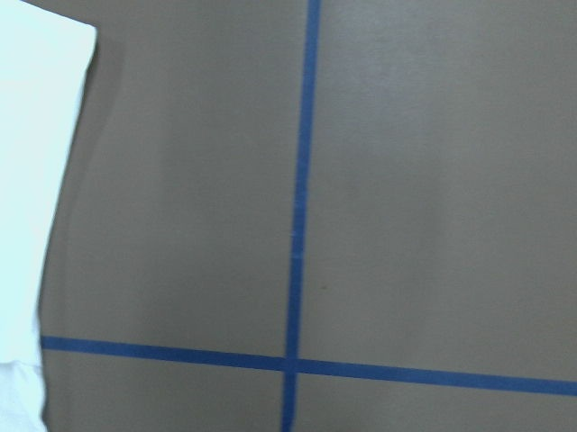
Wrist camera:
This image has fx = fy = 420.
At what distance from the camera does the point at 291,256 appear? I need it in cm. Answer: 30.7 cm
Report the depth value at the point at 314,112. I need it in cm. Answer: 31.4 cm
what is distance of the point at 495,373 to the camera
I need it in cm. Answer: 29.2 cm
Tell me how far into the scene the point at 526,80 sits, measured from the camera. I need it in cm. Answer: 30.7 cm
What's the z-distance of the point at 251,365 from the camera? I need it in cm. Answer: 30.3 cm
